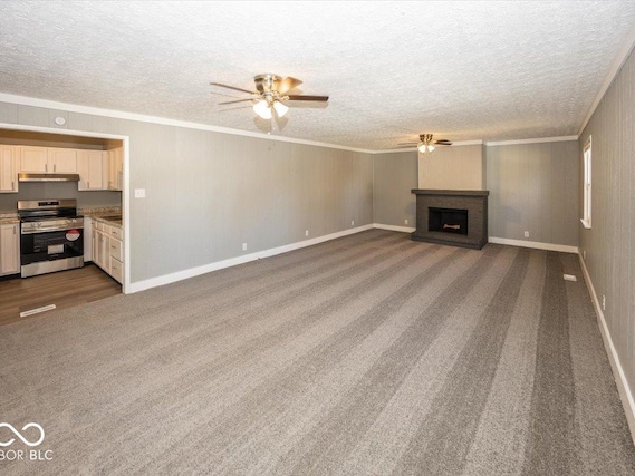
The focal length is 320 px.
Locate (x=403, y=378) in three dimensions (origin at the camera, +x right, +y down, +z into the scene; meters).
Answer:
(0.66, 1.08, 2.41)

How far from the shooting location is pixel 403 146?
8309mm

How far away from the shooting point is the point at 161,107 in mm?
4044

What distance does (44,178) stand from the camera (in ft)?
17.4

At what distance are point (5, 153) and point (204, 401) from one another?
5.61 meters

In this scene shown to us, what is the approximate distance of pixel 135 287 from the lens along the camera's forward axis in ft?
15.0

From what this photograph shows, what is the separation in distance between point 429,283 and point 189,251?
3.84m

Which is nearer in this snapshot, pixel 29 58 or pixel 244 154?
pixel 29 58

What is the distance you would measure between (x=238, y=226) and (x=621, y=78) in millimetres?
5330

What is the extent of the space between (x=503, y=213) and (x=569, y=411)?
6.27 metres

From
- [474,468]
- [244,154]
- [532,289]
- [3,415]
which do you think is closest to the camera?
[474,468]

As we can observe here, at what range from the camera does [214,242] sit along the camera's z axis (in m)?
5.59

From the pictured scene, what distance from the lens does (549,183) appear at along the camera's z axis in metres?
6.65

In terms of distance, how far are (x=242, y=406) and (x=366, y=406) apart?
2.75ft

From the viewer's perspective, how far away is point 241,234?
603 centimetres

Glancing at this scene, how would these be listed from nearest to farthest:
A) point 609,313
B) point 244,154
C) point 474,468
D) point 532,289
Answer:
point 474,468, point 609,313, point 532,289, point 244,154

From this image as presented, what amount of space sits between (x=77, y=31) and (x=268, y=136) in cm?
428

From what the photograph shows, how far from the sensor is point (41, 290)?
15.3 feet

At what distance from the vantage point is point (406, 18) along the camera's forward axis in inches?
74.5

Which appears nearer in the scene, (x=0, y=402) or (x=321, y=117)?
(x=0, y=402)

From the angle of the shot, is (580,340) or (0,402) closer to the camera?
(0,402)

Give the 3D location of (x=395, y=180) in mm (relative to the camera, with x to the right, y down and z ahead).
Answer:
(2300, -1707, 9246)

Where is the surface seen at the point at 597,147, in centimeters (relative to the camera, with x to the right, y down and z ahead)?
(323, -104, 358)
